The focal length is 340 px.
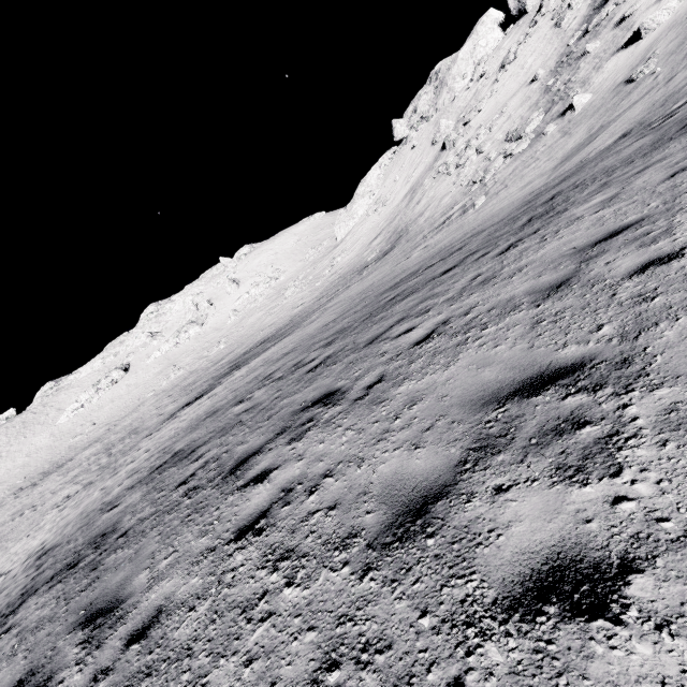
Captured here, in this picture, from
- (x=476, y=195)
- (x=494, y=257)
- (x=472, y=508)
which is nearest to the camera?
(x=472, y=508)

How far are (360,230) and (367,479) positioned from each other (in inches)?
1919

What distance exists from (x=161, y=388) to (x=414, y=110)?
180 feet

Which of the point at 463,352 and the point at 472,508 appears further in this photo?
the point at 463,352

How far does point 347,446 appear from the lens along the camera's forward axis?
4371mm

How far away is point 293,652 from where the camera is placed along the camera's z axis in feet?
7.50

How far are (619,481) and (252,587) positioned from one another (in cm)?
300

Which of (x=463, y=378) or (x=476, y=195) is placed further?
(x=476, y=195)

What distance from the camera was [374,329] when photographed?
31.2ft

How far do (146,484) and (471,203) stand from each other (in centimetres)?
2284

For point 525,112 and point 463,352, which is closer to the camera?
point 463,352

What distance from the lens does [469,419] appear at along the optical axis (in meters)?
3.43

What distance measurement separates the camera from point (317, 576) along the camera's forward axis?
9.04 ft

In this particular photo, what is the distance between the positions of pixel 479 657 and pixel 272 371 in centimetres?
1219

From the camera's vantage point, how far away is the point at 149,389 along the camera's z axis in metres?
51.3

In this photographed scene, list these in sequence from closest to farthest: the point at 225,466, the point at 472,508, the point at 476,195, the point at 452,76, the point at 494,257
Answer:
the point at 472,508, the point at 225,466, the point at 494,257, the point at 476,195, the point at 452,76

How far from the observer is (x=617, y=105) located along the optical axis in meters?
15.5

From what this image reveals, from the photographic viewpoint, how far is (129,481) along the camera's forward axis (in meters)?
12.1

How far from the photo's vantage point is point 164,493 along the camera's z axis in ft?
24.6

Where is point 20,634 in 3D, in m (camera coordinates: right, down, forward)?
(-5.01, 4.52, 5.33)

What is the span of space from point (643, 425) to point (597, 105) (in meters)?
22.3

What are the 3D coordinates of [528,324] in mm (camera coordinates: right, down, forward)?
(2436, -247, 4520)

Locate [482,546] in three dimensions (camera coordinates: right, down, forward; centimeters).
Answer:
(88, 129, 219)
